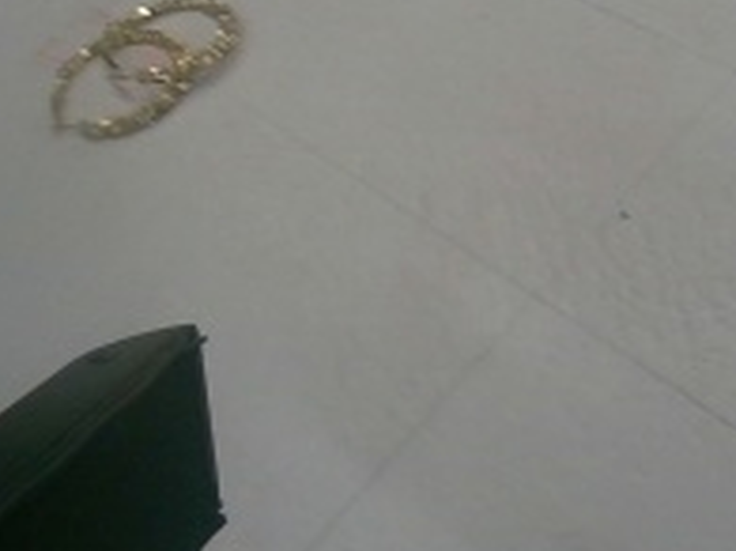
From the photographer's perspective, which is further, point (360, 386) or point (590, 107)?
point (590, 107)

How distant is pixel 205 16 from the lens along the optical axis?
28.7 centimetres

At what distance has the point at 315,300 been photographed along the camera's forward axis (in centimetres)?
21.7

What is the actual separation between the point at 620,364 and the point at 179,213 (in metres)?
0.131

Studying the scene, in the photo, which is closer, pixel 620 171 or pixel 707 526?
pixel 707 526

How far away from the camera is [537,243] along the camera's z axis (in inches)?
8.18

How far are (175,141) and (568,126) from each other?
0.382ft

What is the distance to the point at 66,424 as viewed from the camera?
7.5cm

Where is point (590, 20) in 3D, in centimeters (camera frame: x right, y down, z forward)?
(6.8, -7.8, 24.4)

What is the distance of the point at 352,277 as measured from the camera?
0.218 meters

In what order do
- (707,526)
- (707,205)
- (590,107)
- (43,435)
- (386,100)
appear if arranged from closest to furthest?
(43,435), (707,526), (707,205), (590,107), (386,100)

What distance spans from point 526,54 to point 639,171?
56 millimetres

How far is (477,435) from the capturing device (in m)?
0.185

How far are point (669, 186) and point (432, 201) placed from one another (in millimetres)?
64

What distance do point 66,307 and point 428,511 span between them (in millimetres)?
116

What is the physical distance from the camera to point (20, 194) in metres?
0.264

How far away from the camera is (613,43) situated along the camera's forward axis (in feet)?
0.780

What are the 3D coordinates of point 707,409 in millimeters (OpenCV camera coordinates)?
(76, 30, 173)

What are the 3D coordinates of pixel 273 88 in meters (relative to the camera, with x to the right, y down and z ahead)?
(-0.027, -0.057, 0.262)

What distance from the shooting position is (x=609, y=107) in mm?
225

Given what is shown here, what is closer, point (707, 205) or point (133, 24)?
point (707, 205)

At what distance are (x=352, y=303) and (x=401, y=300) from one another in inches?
0.50

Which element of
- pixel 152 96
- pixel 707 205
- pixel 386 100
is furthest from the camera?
pixel 152 96
